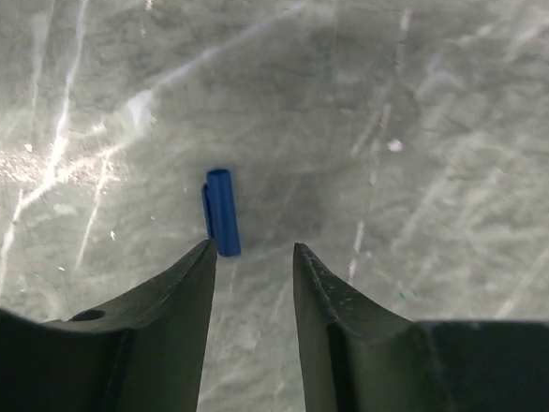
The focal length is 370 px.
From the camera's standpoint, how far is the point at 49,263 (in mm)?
168

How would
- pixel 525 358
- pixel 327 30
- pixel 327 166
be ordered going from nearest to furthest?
pixel 525 358 → pixel 327 30 → pixel 327 166

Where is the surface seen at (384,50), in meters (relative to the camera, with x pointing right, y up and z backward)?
(0.049, 0.070, -0.164)

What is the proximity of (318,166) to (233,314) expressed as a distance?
0.093m

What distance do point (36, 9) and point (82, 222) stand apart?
0.086 metres

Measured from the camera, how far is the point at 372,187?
0.190 m

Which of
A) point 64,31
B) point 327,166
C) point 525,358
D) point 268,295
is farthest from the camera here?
point 268,295

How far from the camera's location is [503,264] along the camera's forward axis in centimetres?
23.1

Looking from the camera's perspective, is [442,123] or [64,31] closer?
[64,31]

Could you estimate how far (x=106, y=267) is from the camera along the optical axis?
0.175 m

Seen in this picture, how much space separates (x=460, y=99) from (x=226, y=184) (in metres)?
0.123

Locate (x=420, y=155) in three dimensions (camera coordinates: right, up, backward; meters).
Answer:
(0.075, 0.026, -0.189)

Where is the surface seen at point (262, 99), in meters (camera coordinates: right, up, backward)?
(-0.005, 0.047, -0.161)

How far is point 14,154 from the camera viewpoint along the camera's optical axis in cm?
14.8

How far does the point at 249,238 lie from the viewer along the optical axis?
0.186m

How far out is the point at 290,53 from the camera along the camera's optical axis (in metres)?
0.156

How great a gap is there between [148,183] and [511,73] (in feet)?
0.604

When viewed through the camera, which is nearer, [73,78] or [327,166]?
[73,78]

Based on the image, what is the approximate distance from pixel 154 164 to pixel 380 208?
0.117 m

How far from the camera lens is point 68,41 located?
137mm

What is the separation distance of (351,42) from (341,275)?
0.394ft

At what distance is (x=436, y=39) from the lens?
0.549ft

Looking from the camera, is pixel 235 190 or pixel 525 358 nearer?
pixel 525 358
